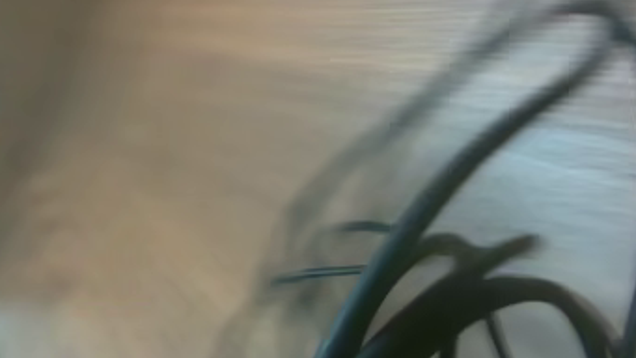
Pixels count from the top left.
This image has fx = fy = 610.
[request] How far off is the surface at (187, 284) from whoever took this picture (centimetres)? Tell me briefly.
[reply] Maybe 38.7 centimeters.
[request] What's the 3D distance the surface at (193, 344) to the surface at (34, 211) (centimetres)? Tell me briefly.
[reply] Approximately 44.7 centimeters.
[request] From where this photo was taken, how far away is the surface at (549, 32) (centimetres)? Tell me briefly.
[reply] Depth: 24.5 centimeters.
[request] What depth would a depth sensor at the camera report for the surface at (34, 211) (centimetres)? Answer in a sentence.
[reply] I'd say 70.9 centimeters.
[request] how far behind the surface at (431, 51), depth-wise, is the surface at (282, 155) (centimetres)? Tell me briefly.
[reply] Estimated 6.2 centimeters.
